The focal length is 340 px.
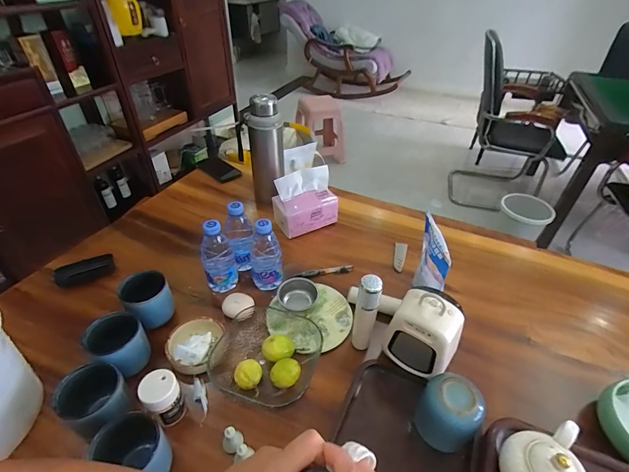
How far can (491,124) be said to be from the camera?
6.329 feet

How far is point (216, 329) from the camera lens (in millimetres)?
631

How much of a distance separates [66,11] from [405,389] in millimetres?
2143

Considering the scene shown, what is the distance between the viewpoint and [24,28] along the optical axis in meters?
1.596

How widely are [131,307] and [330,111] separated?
2.208 meters

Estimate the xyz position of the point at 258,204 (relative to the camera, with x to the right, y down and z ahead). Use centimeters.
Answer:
(-16.9, -9.6, 102.4)

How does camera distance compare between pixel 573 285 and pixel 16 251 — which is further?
pixel 16 251

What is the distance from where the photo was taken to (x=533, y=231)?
1.754 metres

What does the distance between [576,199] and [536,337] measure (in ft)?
4.856

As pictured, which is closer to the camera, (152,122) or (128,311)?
(128,311)

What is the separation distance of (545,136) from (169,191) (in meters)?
2.378

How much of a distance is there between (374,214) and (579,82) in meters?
1.984

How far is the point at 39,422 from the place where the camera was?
520mm

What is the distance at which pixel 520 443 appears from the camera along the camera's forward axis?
1.368 ft

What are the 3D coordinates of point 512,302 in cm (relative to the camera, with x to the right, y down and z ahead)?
(42.3, 14.1, 72.3)

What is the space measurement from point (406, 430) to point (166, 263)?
23.47 inches

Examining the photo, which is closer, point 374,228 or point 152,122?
point 374,228

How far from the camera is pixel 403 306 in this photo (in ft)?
1.799

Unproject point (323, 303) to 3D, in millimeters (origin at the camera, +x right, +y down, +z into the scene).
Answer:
(18, 138, 697)

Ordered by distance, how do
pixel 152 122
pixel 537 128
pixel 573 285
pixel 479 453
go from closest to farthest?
pixel 479 453
pixel 573 285
pixel 152 122
pixel 537 128

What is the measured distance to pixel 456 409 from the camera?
442 millimetres

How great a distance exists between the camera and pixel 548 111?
224.6 cm

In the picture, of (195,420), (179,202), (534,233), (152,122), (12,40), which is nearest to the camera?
(195,420)
